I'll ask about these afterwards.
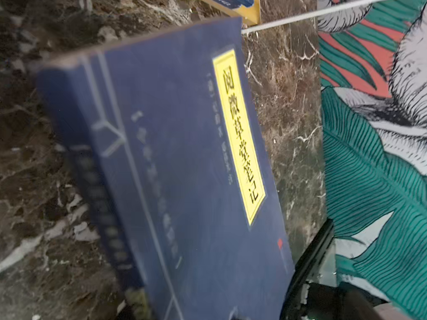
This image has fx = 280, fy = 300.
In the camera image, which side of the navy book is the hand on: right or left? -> right
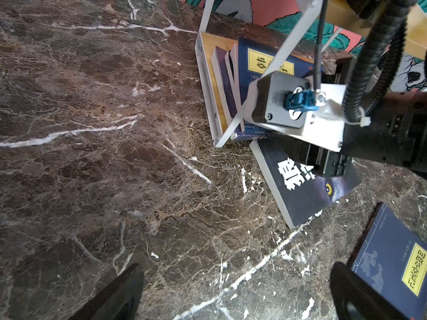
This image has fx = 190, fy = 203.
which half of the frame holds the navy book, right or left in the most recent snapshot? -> right
